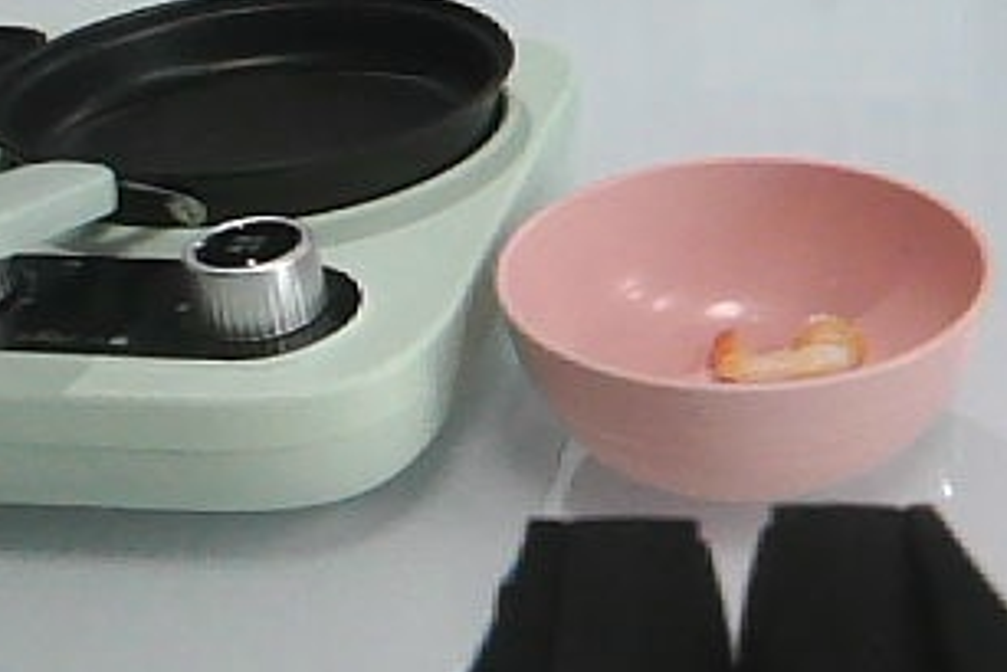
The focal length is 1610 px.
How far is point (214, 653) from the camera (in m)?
0.385
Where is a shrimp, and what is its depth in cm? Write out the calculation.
Location: (824, 345)
Endpoints: (709, 364), (865, 338)
Apparent span = √((865 - 709)² + (364 - 338)²) = 158 px
Actual span ≈ 4.4 cm
Distance = focal length × actual span / apparent span = 1610 × 4.4 / 158 = 44.8 cm
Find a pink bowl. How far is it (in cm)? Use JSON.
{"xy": [621, 283], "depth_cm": 47.1}
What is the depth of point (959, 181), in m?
0.614
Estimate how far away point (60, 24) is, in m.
0.812
